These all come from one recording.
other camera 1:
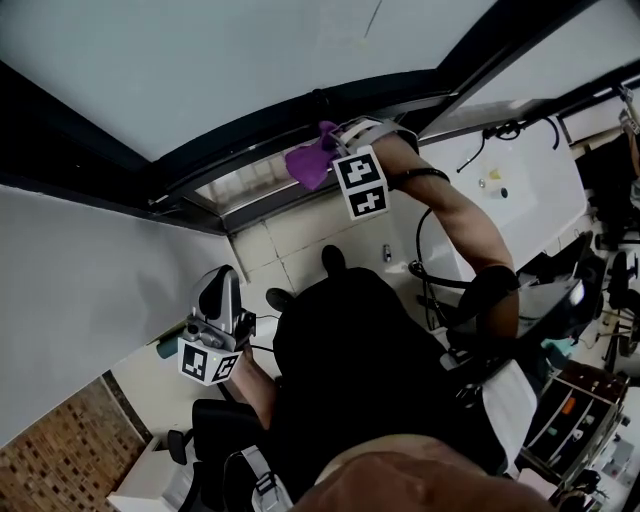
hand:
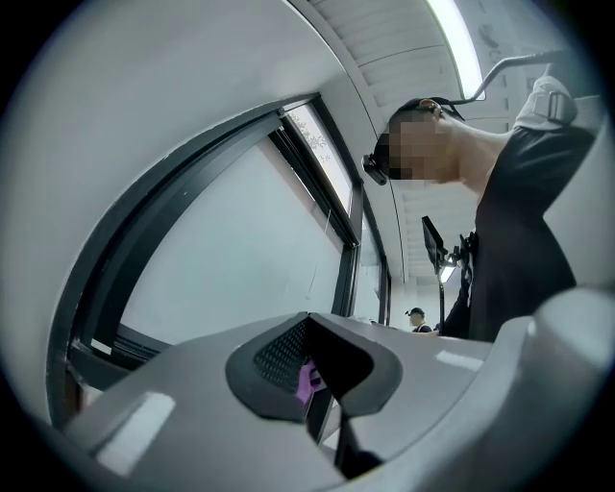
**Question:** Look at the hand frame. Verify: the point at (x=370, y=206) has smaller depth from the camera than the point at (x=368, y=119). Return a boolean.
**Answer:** False

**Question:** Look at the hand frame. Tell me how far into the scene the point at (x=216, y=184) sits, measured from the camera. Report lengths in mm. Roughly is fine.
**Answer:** 337 mm, roughly.

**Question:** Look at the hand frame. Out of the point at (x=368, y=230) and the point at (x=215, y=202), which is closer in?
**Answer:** Looks like the point at (x=215, y=202).

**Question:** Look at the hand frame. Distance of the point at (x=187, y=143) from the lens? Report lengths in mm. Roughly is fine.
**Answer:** I'd say 205 mm.

